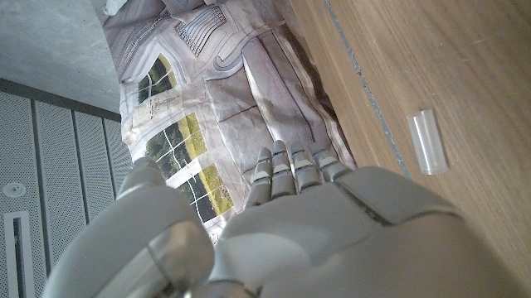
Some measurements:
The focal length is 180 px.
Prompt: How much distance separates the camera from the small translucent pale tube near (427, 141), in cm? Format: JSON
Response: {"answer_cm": 19.7}

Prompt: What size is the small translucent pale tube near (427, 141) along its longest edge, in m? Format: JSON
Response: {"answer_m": 0.066}

